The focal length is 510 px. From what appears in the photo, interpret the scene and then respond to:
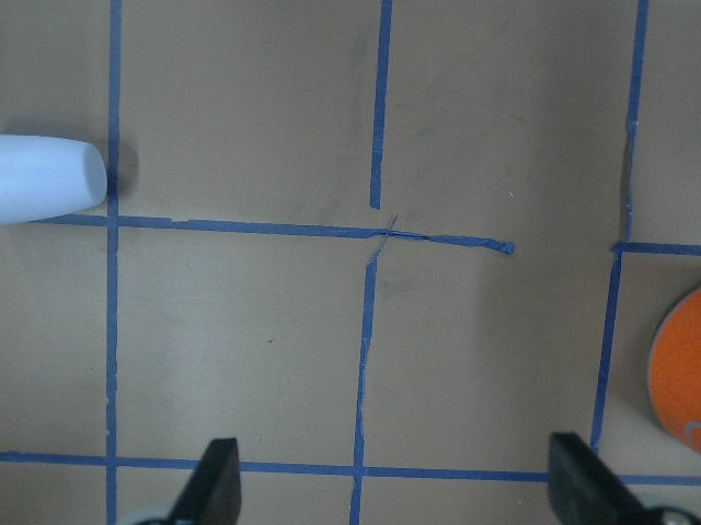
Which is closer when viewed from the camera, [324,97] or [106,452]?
[324,97]

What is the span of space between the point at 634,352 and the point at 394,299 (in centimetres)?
24.6

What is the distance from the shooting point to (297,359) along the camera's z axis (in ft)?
1.63

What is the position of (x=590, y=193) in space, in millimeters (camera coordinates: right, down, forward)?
(227, -66, 485)

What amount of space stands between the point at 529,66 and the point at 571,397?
1.064 feet

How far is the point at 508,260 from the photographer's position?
1.611 feet

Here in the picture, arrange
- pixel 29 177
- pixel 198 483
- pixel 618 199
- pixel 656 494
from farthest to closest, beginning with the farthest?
pixel 656 494
pixel 618 199
pixel 29 177
pixel 198 483

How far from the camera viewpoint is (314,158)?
47.4cm

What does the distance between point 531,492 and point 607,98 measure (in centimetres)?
39.5

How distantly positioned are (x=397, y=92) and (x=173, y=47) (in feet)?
0.68

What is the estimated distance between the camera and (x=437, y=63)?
1.533ft

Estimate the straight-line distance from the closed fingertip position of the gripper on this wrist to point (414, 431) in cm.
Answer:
36.9

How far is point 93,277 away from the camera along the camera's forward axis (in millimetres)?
482

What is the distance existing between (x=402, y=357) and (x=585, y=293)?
0.19 metres

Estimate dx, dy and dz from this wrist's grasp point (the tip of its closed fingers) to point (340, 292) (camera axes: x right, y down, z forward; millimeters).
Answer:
(-24, -29, 330)

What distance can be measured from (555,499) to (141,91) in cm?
46.3

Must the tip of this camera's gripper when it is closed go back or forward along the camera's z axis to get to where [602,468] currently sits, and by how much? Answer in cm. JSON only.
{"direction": "back", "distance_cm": 3.7}

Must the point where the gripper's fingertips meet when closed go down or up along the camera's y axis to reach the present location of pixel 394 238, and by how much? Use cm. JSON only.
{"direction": "up", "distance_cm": 8.0}

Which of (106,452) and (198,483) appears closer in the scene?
(198,483)

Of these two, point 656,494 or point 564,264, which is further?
point 656,494

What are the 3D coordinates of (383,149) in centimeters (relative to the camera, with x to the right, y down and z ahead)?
(2.9, -10.6, 47.5)

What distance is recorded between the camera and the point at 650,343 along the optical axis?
50.5 cm

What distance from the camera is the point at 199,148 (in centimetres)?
47.0

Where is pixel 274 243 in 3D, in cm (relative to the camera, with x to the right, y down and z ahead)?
(-7.4, -1.8, 48.3)

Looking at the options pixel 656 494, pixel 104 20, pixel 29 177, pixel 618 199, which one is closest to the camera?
pixel 29 177

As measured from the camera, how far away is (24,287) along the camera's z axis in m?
0.48

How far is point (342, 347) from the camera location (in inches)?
19.56
